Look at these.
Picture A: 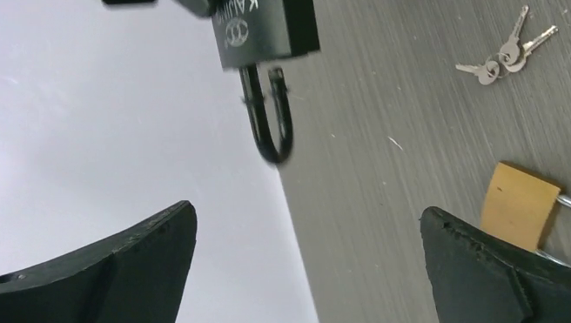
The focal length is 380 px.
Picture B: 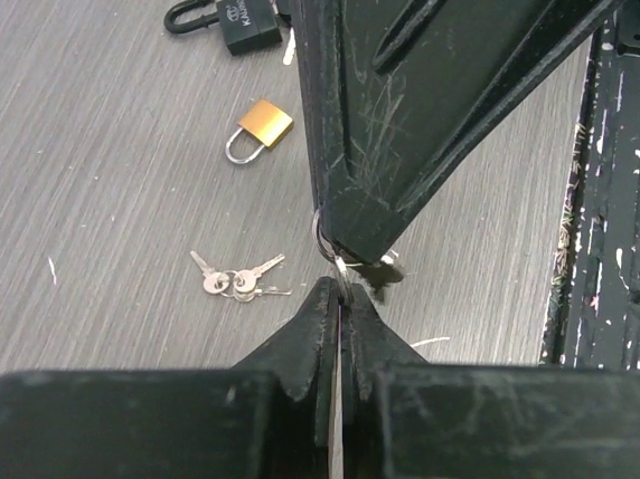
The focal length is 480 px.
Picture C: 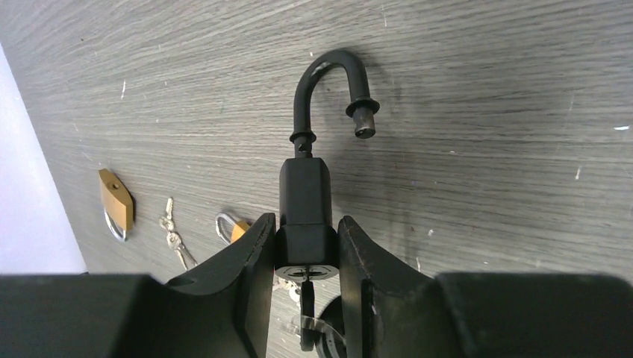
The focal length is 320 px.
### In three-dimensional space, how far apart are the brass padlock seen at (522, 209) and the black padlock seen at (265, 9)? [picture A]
about 25.2 cm

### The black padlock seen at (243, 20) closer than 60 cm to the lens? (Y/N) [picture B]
Y

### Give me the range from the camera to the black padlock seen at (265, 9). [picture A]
about 14.5 cm

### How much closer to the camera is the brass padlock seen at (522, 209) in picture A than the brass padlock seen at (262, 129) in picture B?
11.9 cm

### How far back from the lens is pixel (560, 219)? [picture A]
about 27.0 cm

